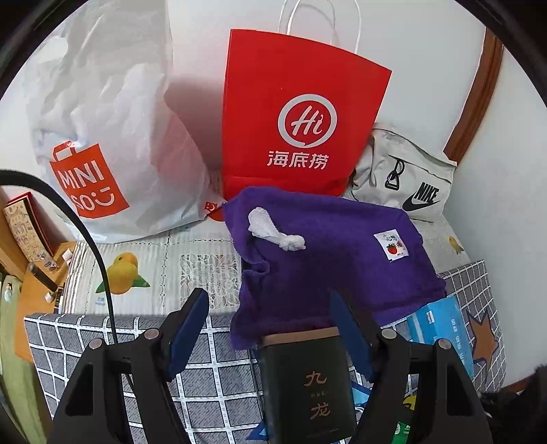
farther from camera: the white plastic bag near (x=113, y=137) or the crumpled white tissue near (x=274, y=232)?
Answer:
The crumpled white tissue.
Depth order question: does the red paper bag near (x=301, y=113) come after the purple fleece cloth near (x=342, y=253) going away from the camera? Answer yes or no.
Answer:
No.
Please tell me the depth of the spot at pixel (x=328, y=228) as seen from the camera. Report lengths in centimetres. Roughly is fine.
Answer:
Roughly 34cm.
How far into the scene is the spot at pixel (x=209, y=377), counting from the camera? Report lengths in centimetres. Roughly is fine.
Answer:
Roughly 18cm.
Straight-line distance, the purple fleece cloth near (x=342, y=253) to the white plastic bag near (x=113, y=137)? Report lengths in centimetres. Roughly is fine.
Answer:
Roughly 33cm.
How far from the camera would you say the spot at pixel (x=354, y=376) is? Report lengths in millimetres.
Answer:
Roughly 204mm.
